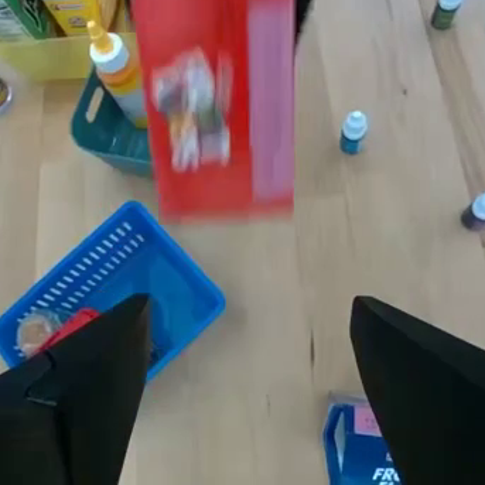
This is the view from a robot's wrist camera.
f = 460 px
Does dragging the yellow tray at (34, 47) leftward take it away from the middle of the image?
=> yes
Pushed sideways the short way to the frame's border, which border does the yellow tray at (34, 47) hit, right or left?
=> left
